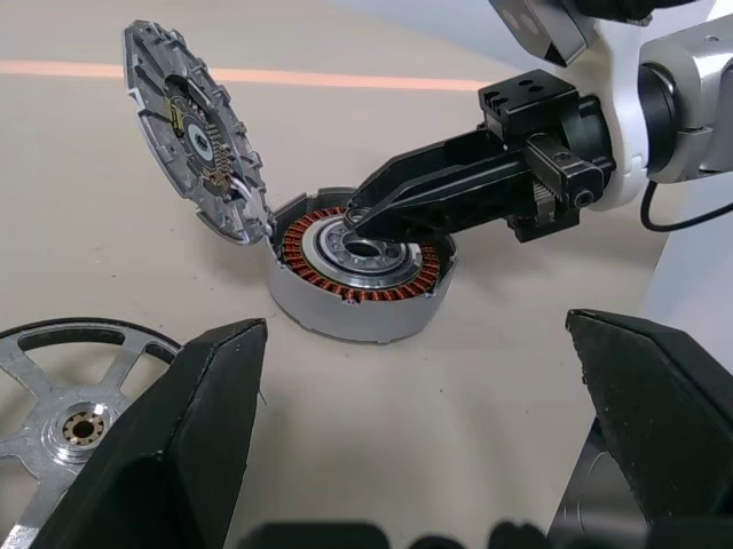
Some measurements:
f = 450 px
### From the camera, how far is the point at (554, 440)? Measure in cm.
approximately 17.4 centimetres

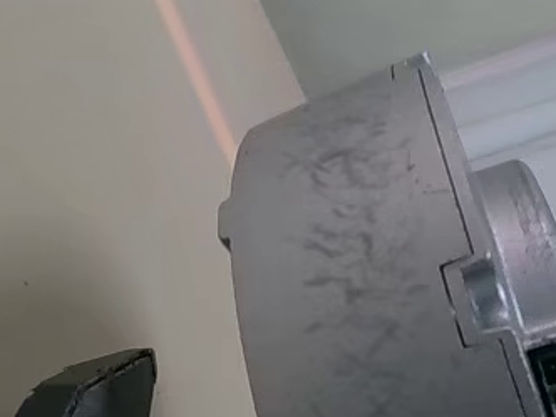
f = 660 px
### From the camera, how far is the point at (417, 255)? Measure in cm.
approximately 8.1 centimetres

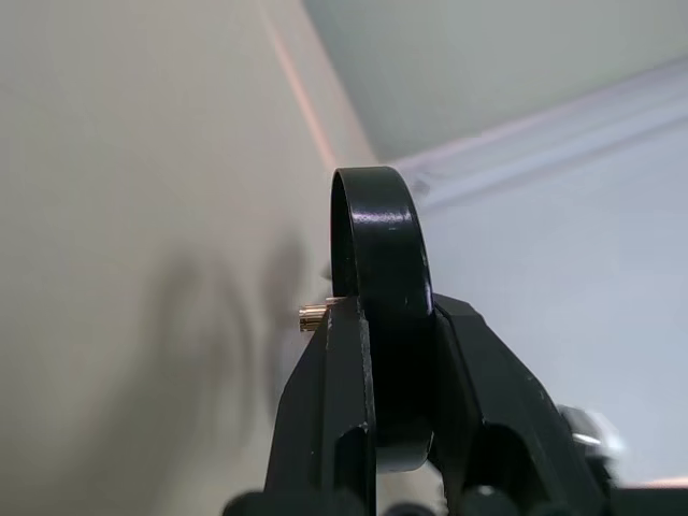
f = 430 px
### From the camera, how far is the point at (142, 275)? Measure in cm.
approximately 15.0 centimetres

